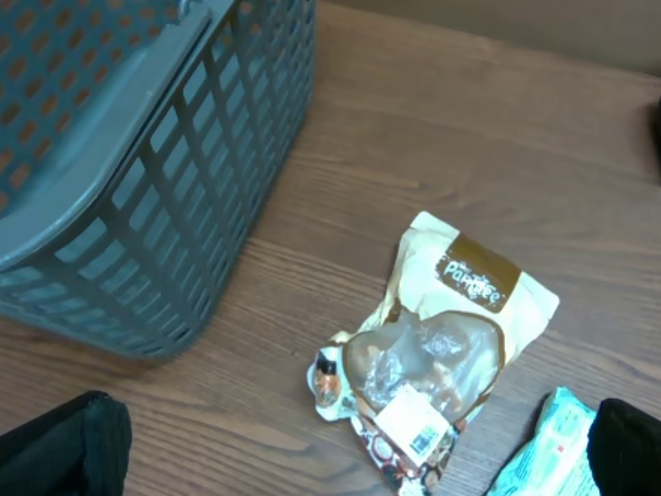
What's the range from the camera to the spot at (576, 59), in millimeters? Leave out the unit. 598
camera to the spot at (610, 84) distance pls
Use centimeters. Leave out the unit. 58
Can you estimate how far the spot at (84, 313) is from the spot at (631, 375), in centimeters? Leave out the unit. 43
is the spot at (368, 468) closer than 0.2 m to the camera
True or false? False
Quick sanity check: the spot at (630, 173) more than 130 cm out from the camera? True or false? False
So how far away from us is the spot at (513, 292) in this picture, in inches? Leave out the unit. 17
